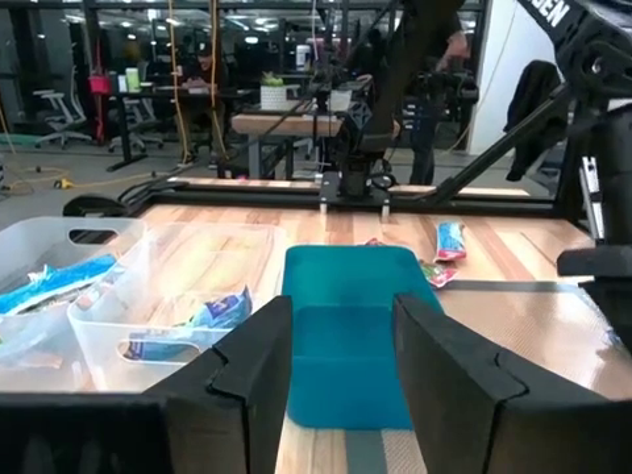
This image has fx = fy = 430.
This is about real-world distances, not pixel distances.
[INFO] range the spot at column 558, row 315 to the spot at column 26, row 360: 487 millimetres
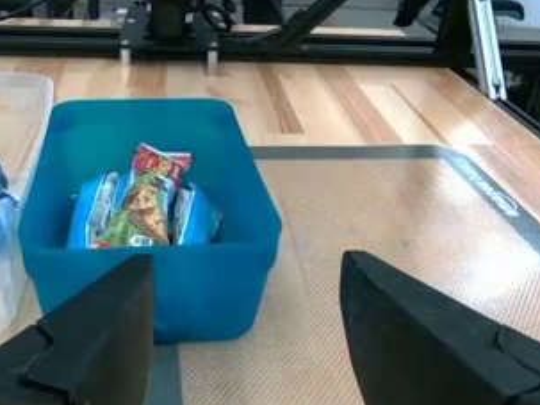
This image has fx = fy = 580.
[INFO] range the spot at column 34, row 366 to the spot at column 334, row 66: 699 millimetres
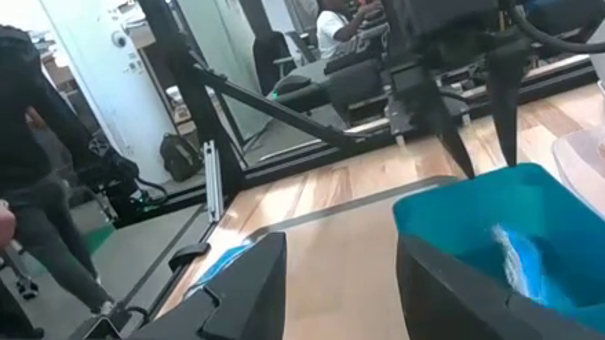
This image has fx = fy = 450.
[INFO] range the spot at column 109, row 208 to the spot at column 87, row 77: 2951 millimetres
